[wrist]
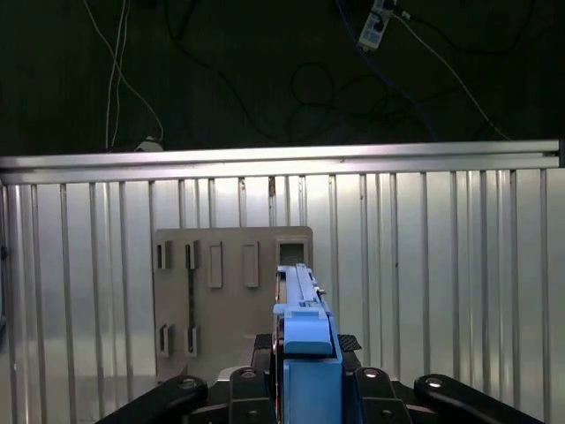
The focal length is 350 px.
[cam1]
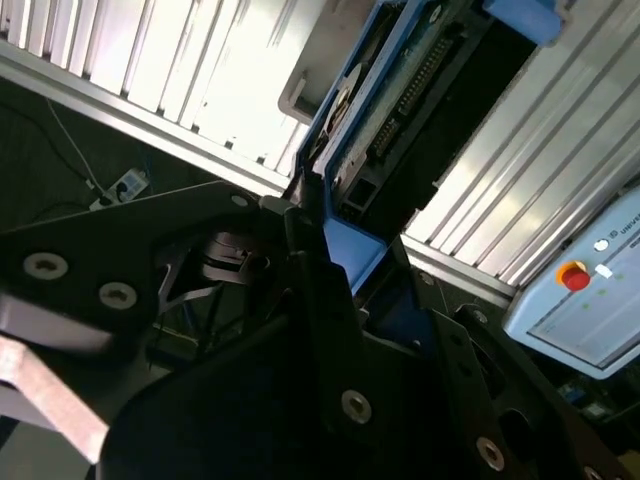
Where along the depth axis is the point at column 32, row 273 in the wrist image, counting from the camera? ~46.3 cm
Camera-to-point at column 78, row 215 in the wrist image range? ~46.2 cm
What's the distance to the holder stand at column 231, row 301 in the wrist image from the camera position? ~45.4 cm
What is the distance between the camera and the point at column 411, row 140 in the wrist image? ~128.2 cm
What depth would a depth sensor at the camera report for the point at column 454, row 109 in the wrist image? ~127.5 cm
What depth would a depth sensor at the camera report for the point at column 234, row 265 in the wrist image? ~45.3 cm
